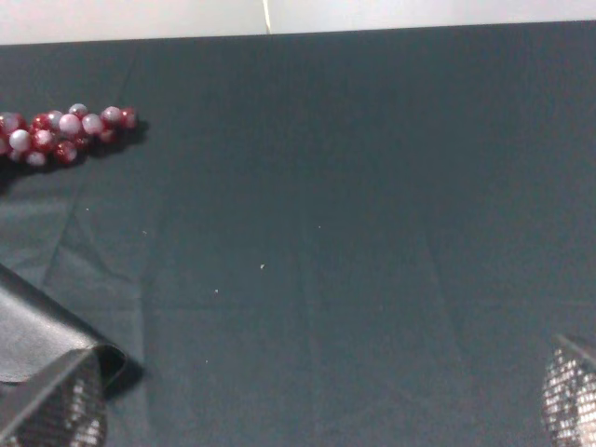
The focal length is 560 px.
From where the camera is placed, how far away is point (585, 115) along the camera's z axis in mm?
527

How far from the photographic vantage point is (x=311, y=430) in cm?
35.6

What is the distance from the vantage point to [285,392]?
1.225 ft

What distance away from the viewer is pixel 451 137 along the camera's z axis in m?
0.522

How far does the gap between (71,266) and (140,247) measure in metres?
0.056

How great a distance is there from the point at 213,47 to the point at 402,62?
216mm

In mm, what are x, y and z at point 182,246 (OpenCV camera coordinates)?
(-94, 15, 461)

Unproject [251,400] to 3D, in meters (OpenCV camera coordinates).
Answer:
(-0.029, 0.114, 0.371)

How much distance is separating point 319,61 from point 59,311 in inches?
14.83

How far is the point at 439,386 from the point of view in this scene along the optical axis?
369mm

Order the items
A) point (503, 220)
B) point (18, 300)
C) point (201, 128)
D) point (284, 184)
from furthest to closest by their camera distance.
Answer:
point (201, 128)
point (284, 184)
point (503, 220)
point (18, 300)

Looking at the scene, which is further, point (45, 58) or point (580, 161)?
point (45, 58)

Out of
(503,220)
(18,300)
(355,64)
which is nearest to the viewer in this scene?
(18,300)

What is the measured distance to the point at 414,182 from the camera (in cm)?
48.8

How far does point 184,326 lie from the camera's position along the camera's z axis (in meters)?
0.412

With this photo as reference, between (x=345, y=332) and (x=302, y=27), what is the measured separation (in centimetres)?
40.0

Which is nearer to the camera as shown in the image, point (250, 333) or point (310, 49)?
point (250, 333)

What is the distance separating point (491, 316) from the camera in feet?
1.307

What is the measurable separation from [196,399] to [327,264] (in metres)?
0.140

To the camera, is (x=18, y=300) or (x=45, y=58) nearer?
(x=18, y=300)

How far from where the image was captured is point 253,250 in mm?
452

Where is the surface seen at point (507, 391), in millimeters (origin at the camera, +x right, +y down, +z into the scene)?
(135, 105, 363)

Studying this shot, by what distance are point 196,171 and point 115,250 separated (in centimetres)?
10.4
